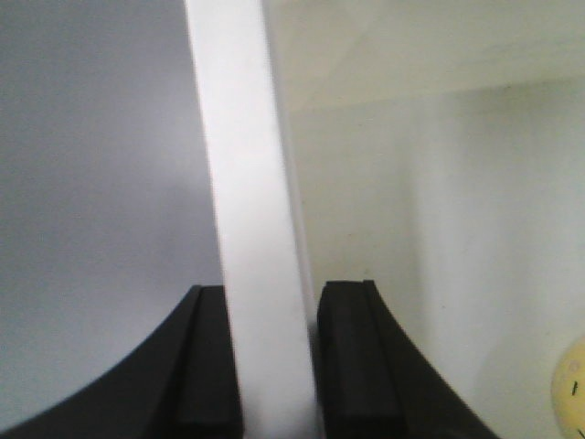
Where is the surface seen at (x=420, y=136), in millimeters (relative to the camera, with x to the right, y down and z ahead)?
(94, -43, 307)

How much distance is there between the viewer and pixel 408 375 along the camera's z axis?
81 millimetres

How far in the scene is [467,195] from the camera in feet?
1.001

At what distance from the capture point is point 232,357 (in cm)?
8.9

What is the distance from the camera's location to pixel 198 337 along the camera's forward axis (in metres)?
0.094

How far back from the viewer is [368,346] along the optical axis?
0.288ft

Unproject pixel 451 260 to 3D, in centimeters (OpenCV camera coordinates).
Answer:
(11.1, 4.0, 29.8)

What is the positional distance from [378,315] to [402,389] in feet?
0.077

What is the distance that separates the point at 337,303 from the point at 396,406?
3.1 cm

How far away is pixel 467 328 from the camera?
297 millimetres

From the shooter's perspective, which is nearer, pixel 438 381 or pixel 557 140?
pixel 438 381

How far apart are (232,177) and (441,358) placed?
262mm

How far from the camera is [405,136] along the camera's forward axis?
0.306 m

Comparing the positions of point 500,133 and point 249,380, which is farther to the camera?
point 500,133

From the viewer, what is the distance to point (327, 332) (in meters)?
0.094

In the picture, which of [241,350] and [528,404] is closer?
[241,350]

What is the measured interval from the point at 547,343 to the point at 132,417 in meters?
0.310

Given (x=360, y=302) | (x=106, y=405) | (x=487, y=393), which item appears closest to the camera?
(x=106, y=405)

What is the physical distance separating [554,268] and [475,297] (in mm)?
58

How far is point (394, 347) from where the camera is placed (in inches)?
3.52

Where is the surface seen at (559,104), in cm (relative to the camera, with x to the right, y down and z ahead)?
(19.3, -6.6, 31.5)

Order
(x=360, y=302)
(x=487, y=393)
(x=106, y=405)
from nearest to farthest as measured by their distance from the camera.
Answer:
1. (x=106, y=405)
2. (x=360, y=302)
3. (x=487, y=393)

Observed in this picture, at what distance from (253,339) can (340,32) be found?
17.6 cm
